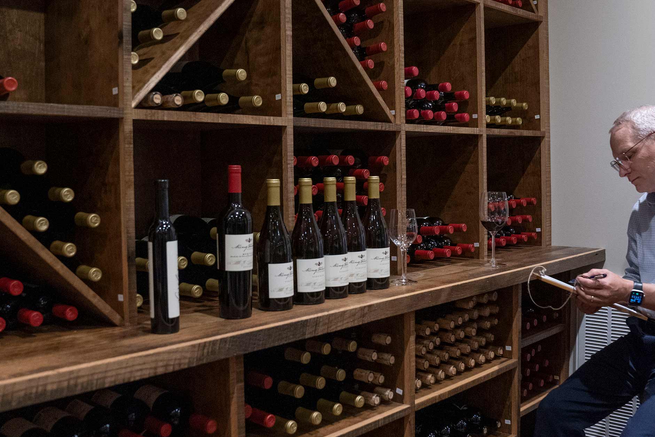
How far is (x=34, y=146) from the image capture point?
1871 mm

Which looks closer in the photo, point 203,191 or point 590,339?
point 203,191

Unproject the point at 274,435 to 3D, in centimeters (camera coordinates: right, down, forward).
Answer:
(-15, 61, 181)

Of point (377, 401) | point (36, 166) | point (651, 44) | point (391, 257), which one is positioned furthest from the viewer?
point (651, 44)

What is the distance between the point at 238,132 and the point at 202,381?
83 centimetres

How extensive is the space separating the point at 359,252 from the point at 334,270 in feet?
0.42

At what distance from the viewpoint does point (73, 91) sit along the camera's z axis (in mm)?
1756

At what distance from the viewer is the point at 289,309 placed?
1766 millimetres

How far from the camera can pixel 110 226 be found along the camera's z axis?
163 centimetres

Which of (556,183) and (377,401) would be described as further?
(556,183)

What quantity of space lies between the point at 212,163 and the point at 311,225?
19.5 inches

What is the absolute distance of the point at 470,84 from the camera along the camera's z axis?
2.76m

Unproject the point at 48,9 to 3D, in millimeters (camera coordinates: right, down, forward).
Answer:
(-790, -591, 1869)

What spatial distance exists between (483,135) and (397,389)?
121 cm

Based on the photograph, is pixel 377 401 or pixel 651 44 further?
pixel 651 44

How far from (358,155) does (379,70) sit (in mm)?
314

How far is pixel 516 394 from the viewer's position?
8.43 ft

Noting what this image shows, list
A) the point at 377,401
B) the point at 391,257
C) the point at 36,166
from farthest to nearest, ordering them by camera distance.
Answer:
the point at 391,257, the point at 377,401, the point at 36,166

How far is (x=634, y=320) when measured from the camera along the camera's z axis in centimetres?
237

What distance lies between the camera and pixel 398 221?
2162mm

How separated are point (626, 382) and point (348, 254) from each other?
1.21 meters

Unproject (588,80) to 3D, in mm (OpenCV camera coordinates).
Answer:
(1265, -666, 3156)

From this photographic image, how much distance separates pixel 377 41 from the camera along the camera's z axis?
2.38 metres
